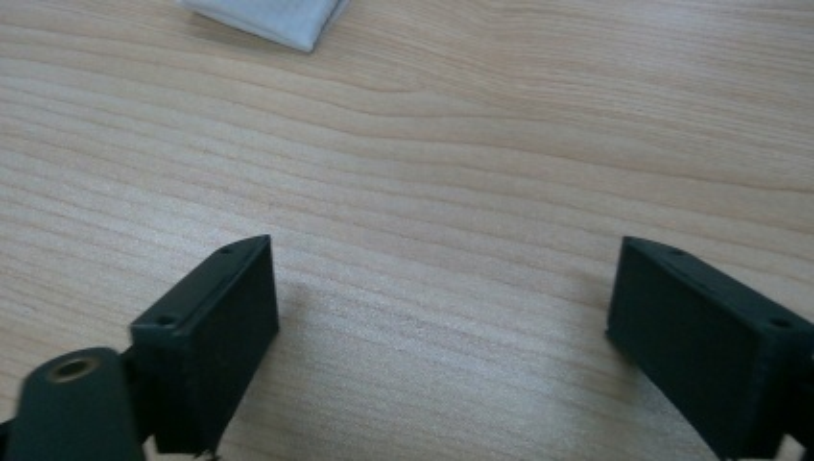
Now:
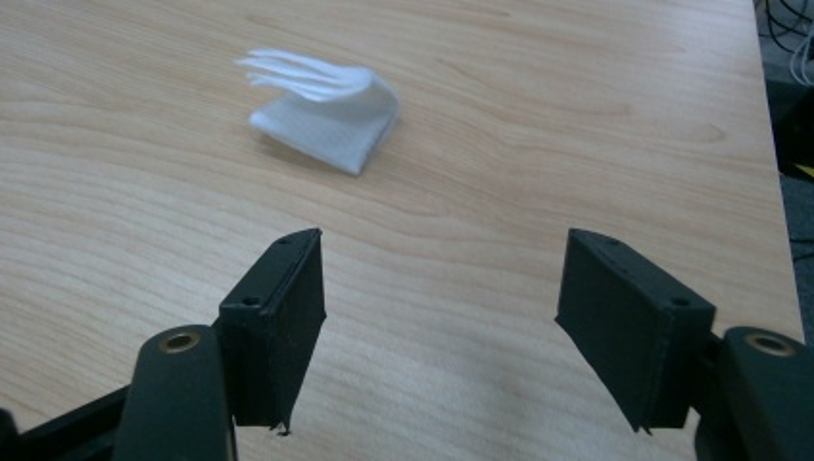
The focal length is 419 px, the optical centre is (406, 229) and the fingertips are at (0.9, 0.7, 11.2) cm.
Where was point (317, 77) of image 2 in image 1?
out of view
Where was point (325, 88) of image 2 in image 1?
out of view
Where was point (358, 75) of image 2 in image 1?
out of view
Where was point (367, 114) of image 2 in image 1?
out of view
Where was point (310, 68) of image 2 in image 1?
out of view
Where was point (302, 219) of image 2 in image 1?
[245, 107]
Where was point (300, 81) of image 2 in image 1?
out of view
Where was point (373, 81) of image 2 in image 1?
out of view
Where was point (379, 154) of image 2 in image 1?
[336, 28]
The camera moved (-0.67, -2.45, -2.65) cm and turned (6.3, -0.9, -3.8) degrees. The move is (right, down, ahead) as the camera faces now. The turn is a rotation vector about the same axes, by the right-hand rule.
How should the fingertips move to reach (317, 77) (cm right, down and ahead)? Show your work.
Same point in image 1: out of view, so can't triangulate
Depth ≈ 15.8 cm
Right of the camera = (x − centre x) × depth / focal length = (317 − 406) × 15.8 / 419 = -3.4 cm
Down from the camera = (y − centre y) × depth / focal length = (77 − 229) × 15.8 / 419 = -5.7 cm
From the fingertips = (right, down, depth) − fingertips = (-3.4, -5.7, 15.8) − (0.9, 0.7, 11.2) = (-4.3, -6.4, 4.6) cm
Is that point where the fingertips would close? no
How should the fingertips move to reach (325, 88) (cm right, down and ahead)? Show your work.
Same point in image 1: out of view, so can't triangulate
Depth ≈ 15.5 cm
Right of the camera = (x − centre x) × depth / focal length = (325 − 406) × 15.5 / 419 = -3.0 cm
Down from the camera = (y − centre y) × depth / focal length = (88 − 229) × 15.5 / 419 = -5.2 cm
From the fingertips = (right, down, depth) − fingertips = (-3.0, -5.2, 15.5) − (0.9, 0.7, 11.2) = (-3.9, -5.9, 4.3) cm
Is that point where the fingertips would close? no
